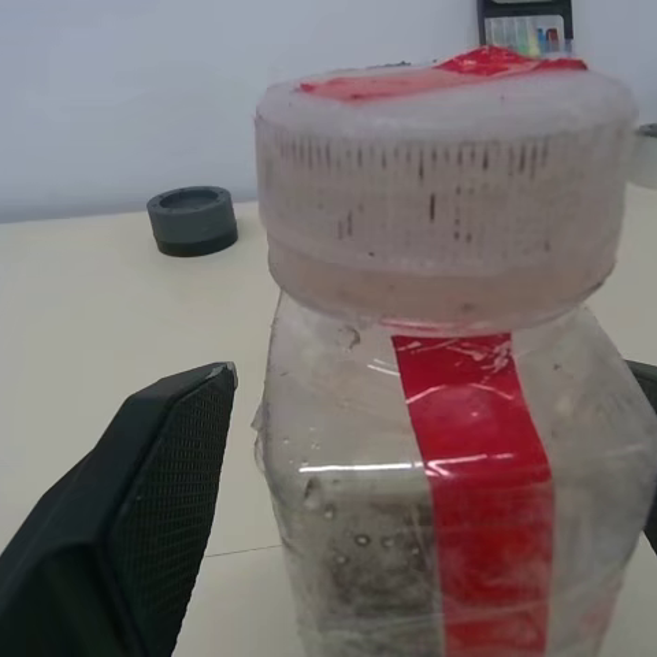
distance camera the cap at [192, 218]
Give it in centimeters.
39.4 cm
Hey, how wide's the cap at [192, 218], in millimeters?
61 mm
